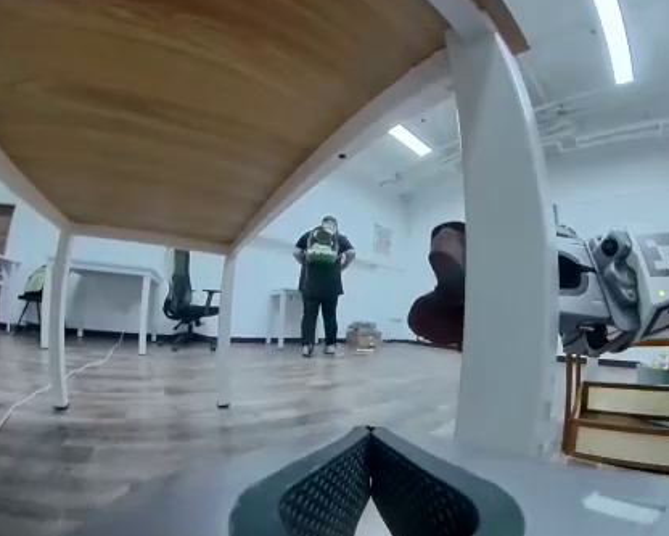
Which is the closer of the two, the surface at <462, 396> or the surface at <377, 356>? the surface at <462, 396>
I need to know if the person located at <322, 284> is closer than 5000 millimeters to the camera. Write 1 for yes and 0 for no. 1
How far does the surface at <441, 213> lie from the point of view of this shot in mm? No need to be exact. around 4177 millimeters
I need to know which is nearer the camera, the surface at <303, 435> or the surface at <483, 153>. the surface at <483, 153>
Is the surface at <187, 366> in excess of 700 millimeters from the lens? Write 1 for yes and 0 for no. 1
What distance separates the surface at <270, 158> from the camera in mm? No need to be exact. around 461 millimeters
